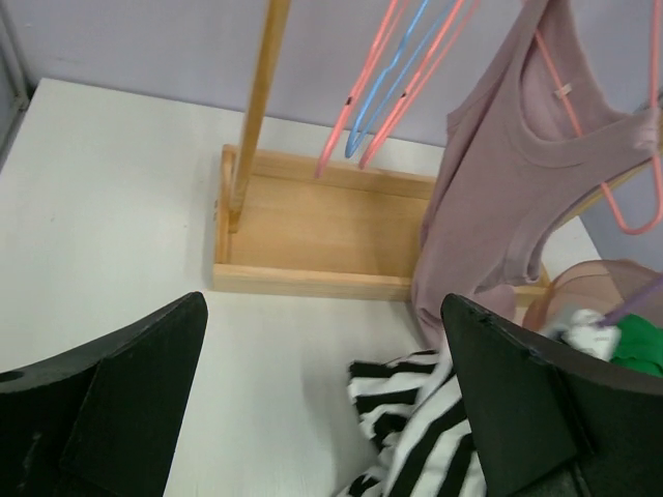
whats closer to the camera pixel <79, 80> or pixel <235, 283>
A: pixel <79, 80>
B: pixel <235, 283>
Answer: B
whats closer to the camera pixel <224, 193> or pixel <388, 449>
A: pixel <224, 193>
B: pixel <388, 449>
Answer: B
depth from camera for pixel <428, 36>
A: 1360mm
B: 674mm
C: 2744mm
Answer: B
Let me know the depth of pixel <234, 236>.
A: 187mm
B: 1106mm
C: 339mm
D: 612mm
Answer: D
